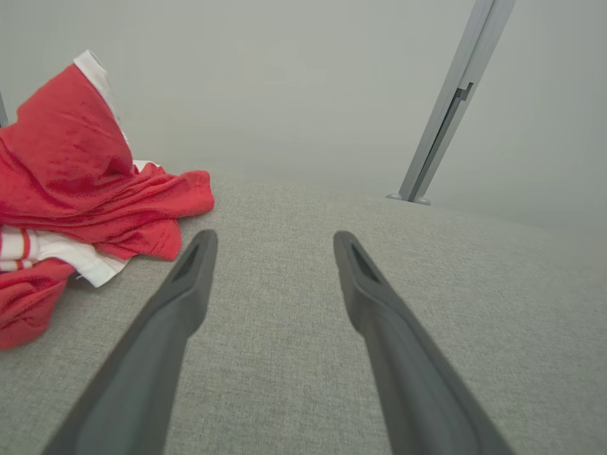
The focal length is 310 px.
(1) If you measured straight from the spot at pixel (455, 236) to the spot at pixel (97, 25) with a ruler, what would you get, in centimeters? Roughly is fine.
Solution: 74 centimetres
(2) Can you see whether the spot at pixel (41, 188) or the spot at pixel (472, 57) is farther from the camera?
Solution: The spot at pixel (472, 57)
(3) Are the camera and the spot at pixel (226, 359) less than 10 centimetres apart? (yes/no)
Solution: No
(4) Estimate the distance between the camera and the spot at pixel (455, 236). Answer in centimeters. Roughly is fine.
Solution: 36 centimetres
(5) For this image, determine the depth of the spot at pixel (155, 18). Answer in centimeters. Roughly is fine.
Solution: 56 centimetres
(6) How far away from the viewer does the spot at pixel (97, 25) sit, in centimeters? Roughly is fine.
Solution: 57 centimetres
